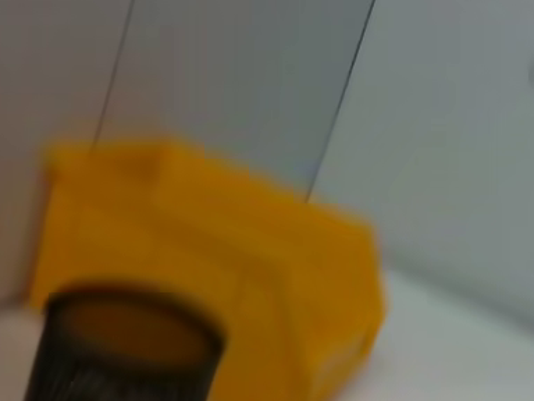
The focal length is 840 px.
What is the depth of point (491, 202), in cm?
87.2
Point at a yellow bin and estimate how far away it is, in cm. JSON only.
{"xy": [160, 215], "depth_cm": 50.6}
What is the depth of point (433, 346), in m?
0.74
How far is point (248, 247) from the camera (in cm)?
48.3
